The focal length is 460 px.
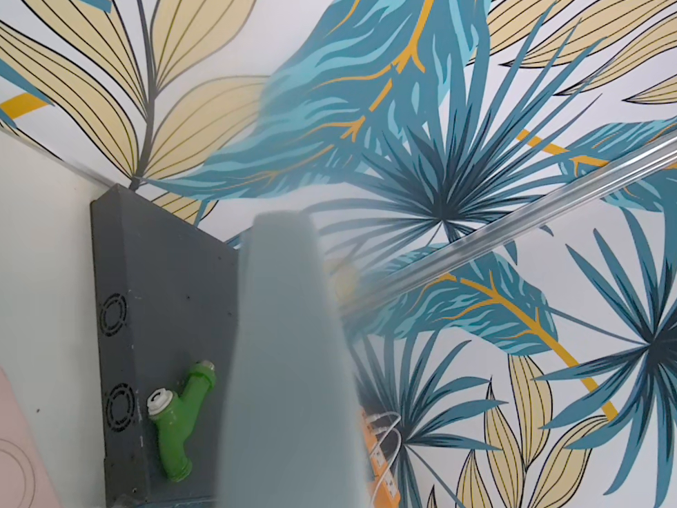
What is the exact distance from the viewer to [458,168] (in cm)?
72.7

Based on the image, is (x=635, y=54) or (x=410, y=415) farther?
(x=410, y=415)

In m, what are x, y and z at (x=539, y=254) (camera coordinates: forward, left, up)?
(0.858, -0.336, -0.007)

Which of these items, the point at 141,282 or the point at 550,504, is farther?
the point at 550,504

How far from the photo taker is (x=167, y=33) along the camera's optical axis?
0.412 metres

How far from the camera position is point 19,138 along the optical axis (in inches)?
16.86

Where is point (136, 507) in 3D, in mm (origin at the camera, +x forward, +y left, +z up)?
(308, 149, -175)

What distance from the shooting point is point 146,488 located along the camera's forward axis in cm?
31.3

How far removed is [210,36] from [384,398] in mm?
673

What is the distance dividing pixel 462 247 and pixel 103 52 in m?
0.675

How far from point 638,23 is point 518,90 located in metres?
0.132

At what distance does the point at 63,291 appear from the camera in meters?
0.378

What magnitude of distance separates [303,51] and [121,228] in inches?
9.43

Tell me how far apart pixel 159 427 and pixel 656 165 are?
2.728 feet

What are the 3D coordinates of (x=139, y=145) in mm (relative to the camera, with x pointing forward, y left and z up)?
(491, 218, 109)

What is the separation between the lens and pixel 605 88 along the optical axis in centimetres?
68.5

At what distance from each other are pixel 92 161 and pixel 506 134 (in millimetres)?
540

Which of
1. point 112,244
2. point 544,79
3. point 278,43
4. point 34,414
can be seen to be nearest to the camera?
point 34,414

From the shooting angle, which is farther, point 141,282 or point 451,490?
point 451,490

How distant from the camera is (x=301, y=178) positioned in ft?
2.056

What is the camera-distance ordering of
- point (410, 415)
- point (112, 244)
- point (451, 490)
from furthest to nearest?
point (410, 415)
point (451, 490)
point (112, 244)

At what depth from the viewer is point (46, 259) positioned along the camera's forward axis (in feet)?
1.234

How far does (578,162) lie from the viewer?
80.9 centimetres
